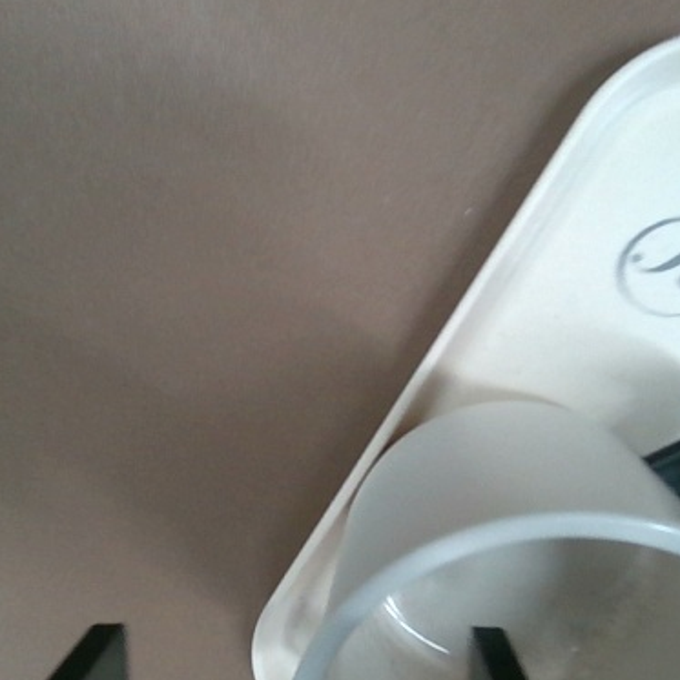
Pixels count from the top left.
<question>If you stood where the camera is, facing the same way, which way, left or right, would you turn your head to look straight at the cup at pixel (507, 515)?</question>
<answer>Right</answer>
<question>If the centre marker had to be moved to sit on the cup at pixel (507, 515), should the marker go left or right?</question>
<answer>Right</answer>
